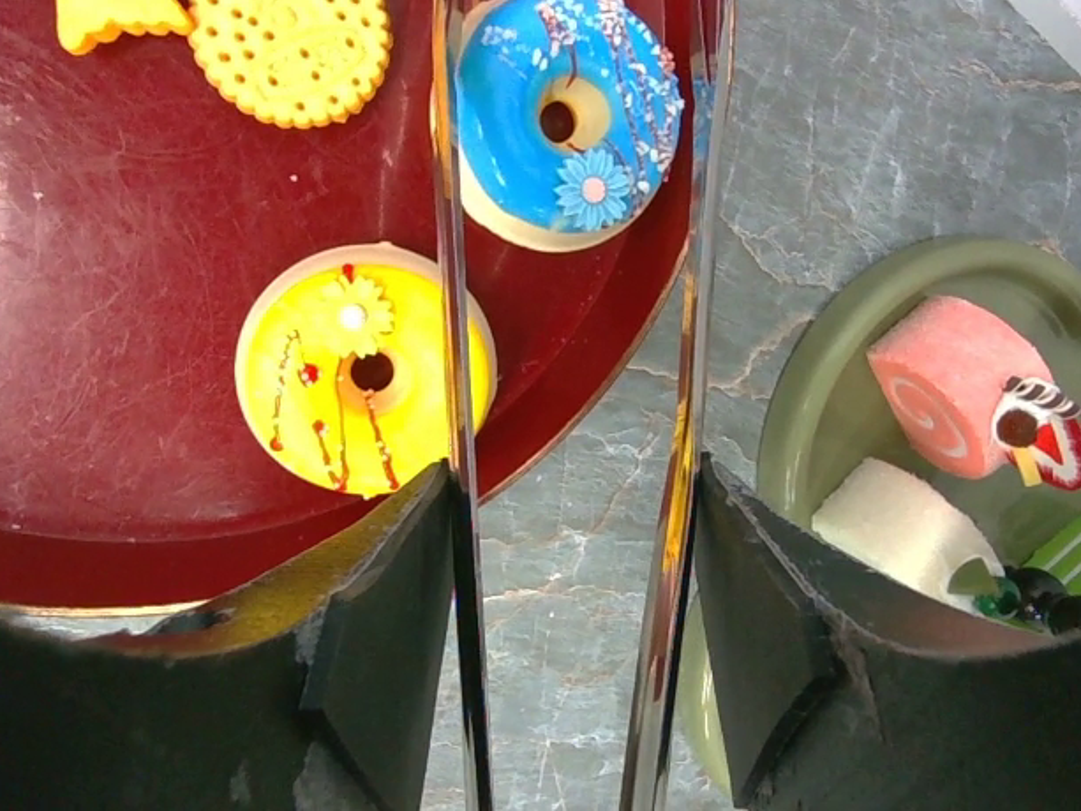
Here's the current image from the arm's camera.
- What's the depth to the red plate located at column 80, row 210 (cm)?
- It's about 19.2 cm away.
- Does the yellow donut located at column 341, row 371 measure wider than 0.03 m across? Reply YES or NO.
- YES
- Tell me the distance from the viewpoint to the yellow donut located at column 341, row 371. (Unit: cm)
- Somewhere near 19.9 cm.
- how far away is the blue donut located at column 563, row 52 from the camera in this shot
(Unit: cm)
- I'd say 19.0 cm.
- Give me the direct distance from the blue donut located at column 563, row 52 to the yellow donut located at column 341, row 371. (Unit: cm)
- Looks like 9.9 cm.
